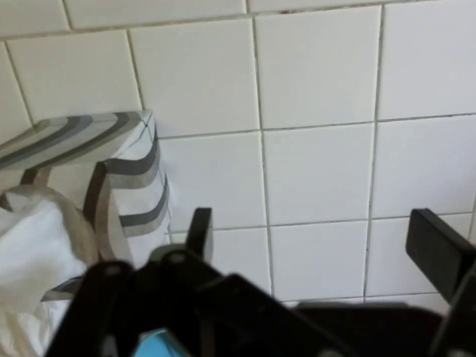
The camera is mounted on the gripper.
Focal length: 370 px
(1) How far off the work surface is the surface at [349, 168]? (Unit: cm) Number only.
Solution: 0.0
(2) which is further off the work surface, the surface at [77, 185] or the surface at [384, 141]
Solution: surface at [77, 185]
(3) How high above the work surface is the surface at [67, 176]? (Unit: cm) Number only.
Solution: 13.3
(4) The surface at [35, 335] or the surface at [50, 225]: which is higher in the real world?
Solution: surface at [50, 225]
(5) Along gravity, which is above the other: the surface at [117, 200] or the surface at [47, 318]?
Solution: surface at [117, 200]
